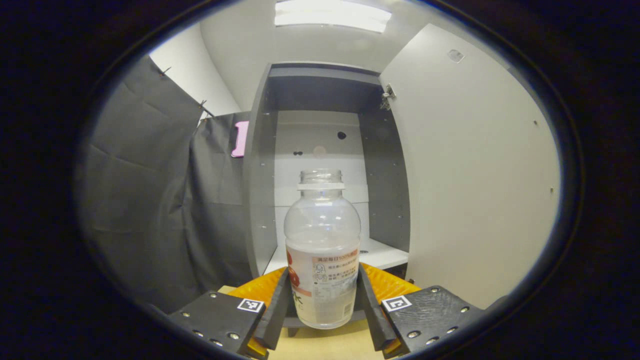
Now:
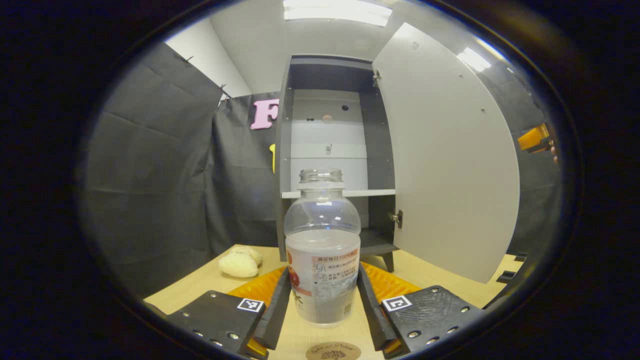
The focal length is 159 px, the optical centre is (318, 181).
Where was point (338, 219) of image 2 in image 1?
moved
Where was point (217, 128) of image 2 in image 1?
[195, 155]
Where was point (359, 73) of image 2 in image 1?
[361, 88]
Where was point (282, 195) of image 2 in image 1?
hidden
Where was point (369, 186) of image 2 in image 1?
[372, 235]
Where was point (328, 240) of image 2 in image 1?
moved
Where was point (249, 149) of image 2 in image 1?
[230, 182]
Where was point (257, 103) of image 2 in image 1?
[239, 124]
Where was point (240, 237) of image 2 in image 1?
[227, 277]
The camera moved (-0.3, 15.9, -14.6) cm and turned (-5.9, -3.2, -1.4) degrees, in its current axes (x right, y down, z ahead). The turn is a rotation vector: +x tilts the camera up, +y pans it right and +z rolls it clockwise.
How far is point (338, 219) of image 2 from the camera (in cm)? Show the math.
In image 1: it moved, so can't triangulate
Depth by eye ≈ 11.1 cm
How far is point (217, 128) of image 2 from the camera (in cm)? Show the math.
In image 1: (195, 155)
Lens distortion: too large to triangulate
Depth by eye ≈ 104.2 cm
